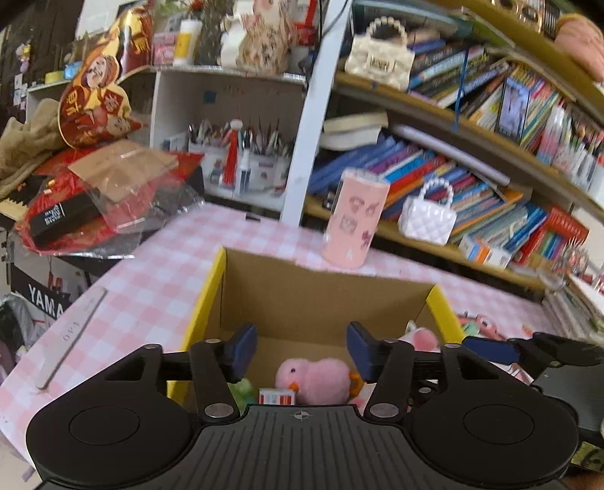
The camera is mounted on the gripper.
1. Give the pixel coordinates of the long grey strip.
72,336
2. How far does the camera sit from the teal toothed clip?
can't see any teal toothed clip
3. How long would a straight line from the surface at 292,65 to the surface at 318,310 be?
20.4 inches
